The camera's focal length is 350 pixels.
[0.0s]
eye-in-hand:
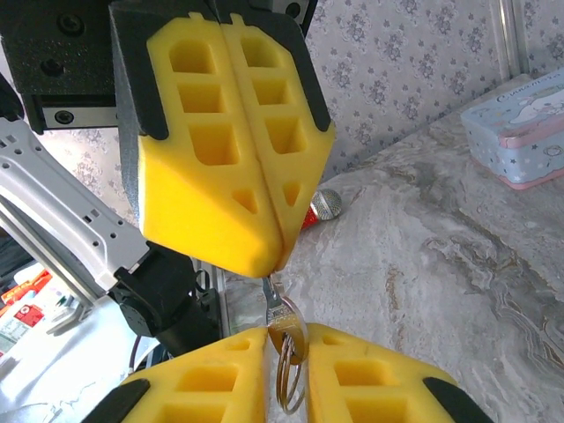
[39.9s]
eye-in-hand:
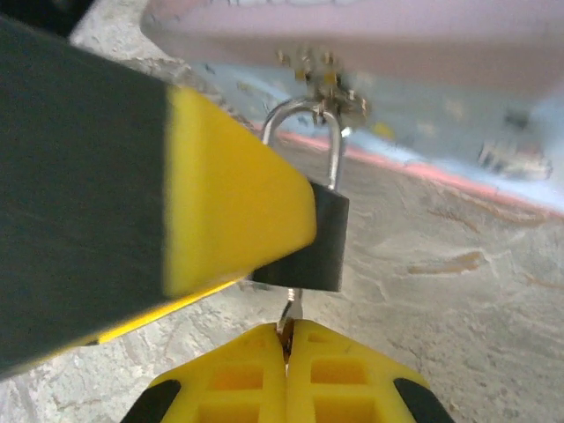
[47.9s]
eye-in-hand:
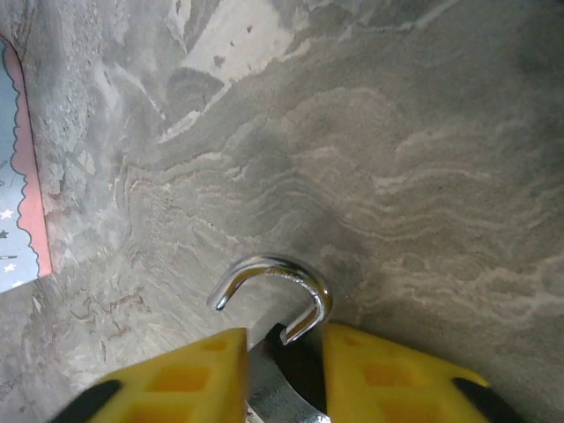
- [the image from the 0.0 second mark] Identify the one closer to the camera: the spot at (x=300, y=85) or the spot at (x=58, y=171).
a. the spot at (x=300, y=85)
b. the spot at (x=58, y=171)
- a
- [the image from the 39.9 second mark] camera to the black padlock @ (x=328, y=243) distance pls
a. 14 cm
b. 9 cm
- b
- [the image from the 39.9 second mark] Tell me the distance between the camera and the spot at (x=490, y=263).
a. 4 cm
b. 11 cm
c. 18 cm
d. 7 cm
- b
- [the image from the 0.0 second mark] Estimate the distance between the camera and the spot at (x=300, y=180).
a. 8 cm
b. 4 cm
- a
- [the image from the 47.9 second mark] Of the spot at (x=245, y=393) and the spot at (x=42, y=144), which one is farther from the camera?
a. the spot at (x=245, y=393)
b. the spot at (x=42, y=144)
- b
